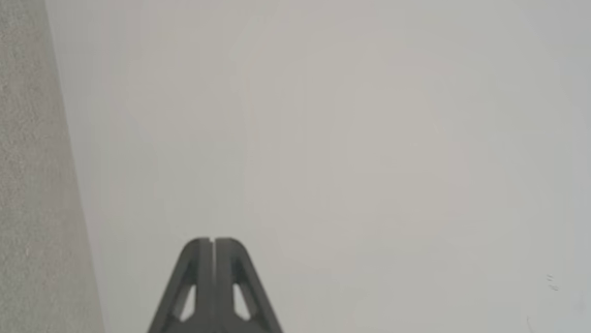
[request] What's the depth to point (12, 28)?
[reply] Looks like 28.8 centimetres.
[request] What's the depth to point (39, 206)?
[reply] Looks like 32.2 centimetres.
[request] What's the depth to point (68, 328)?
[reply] Looks like 38.0 centimetres.
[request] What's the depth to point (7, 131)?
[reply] Looks like 27.4 centimetres.
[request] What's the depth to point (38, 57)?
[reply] Looks like 33.1 centimetres.
